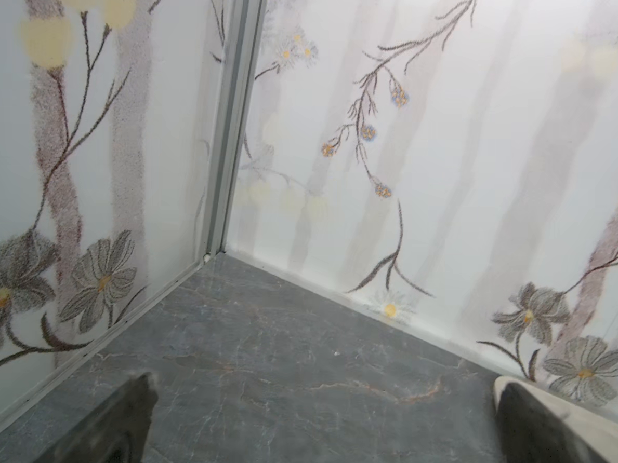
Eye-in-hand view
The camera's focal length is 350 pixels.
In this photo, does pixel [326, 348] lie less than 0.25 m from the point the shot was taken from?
No.
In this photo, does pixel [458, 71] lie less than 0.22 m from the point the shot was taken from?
No.
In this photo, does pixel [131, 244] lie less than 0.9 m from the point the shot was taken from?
Yes.
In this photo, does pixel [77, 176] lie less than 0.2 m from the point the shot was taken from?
No.
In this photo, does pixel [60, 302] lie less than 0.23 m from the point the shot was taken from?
No.
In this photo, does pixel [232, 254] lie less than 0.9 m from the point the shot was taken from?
Yes.
